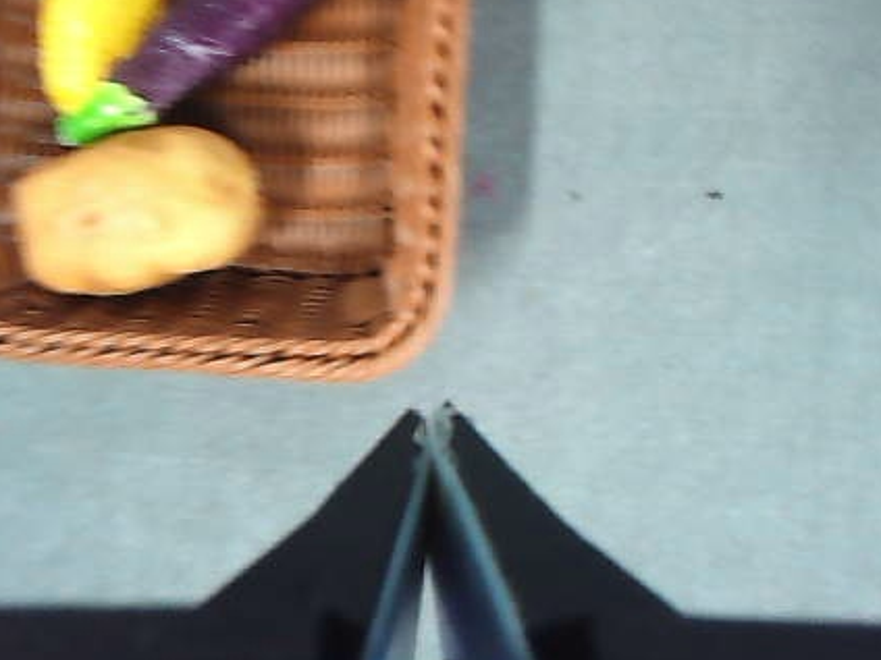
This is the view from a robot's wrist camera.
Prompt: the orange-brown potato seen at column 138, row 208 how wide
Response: 5.5 cm

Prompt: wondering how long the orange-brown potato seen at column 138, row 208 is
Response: 9.1 cm

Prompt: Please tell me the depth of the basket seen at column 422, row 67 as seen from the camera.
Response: 32.3 cm

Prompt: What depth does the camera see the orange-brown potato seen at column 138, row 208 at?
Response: 32.3 cm

